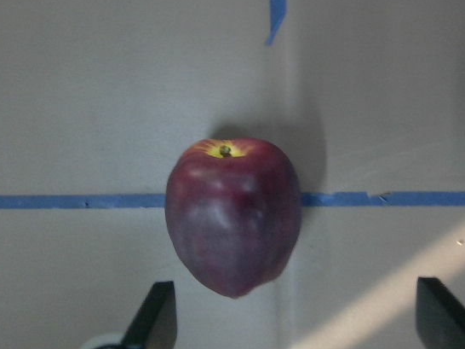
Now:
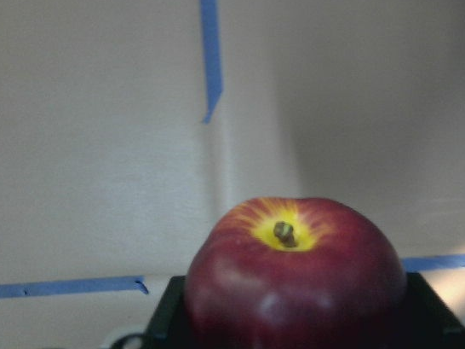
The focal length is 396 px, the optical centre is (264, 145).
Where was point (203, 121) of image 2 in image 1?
[267, 43]
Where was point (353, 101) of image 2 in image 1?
[419, 28]
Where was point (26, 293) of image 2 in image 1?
[87, 205]
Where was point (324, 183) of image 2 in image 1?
[383, 111]
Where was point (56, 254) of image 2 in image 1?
[118, 169]
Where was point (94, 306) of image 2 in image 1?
[150, 222]
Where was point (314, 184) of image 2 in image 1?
[372, 112]
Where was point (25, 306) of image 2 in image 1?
[85, 218]
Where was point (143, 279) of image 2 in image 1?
hidden
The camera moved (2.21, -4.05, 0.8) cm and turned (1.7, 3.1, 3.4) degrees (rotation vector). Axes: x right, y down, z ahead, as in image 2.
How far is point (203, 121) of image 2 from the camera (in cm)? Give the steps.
Match in image 1: (267, 43)
Lens distortion: small
Corrected for the turn = (267, 43) rotated by (-1.7, -3.1, -3.4) degrees = (240, 56)
Parallax in y = 56 - 121 = -65 px
Pixels from centre = 56 - 145 = -89 px
Depth = (focal length · move down - pixels from centre · move ahead) / parallax = (396 · (-4.05) - (-89) · 0.8) / (-65) = (-1603.8 - (-71.2)) / (-65) = -1532.6 / (-65) = 23.6 cm
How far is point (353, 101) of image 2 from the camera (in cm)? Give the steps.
Match in image 1: (419, 28)
Lens distortion: small
Corrected for the turn = (419, 28) rotated by (-1.7, -3.1, -3.4) degrees = (387, 35)
Parallax in y = 35 - 101 = -66 px
Pixels from centre = 35 - 145 = -110 px
Depth = (focal length · move down - pixels from centre · move ahead) / parallax = (396 · (-4.05) - (-110) · 0.8) / (-66) = (-1603.8 - (-88)) / (-66) = -1515.8 / (-66) = 23.0 cm
